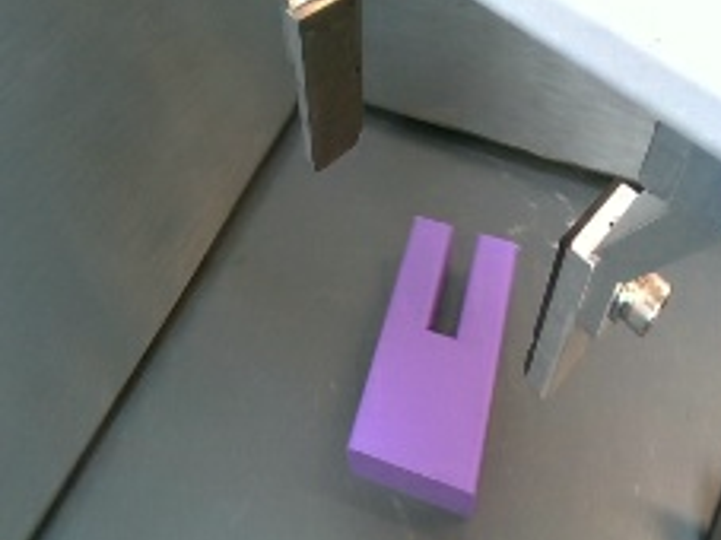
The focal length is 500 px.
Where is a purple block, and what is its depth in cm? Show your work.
Location: (420, 420)
Opposite edges: (376, 349), (493, 379)
Size in the image = √((493 - 376)² + (379 - 349)²) = 121 px
Actual size ≈ 5.1 cm
Distance from the camera = focal length × actual size / size in the image = 500 × 5.1 / 121 = 21.1 cm
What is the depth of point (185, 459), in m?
0.218
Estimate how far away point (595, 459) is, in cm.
21.4
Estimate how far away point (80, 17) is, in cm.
22.7
